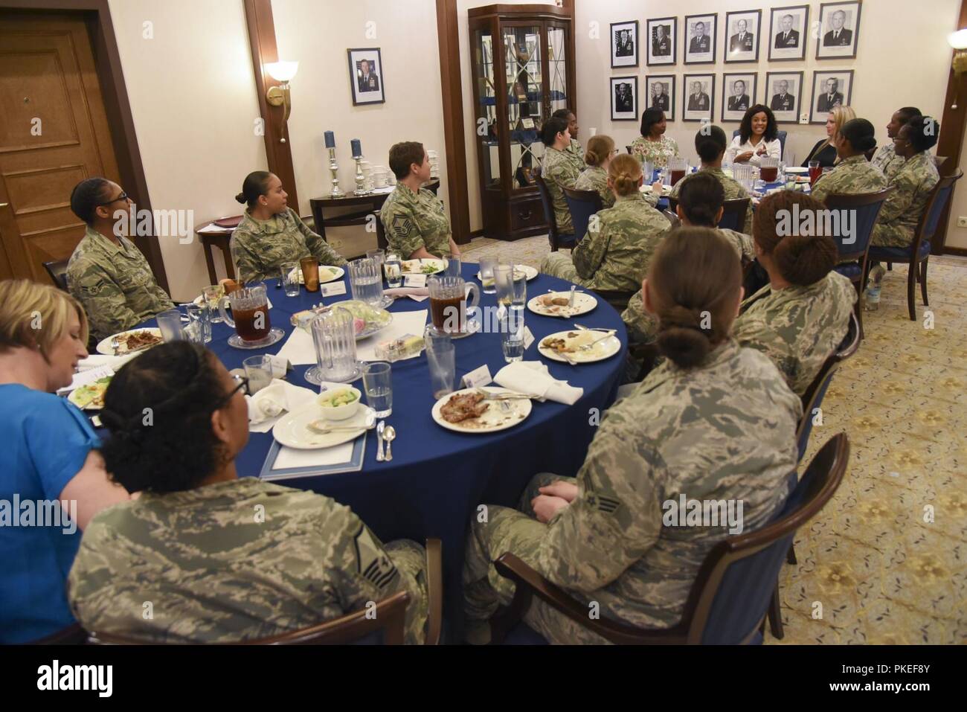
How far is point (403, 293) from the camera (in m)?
2.791
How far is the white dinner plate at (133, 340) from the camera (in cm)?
240.8
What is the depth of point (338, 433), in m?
1.713
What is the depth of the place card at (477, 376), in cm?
193.9
